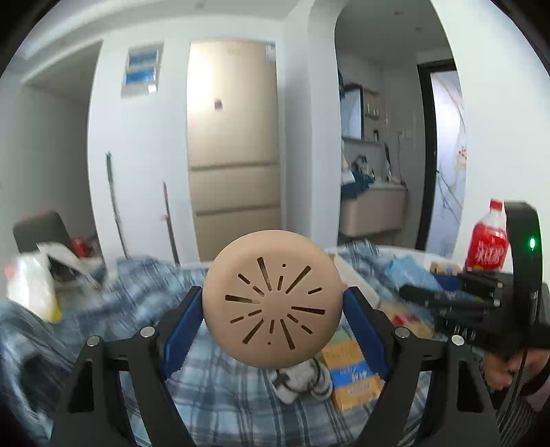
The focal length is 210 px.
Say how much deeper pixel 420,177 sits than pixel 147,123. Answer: ~43 centimetres
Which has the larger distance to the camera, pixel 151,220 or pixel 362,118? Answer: pixel 362,118
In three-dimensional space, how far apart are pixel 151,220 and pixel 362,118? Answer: ~217 centimetres
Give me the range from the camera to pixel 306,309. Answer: ~10 centimetres
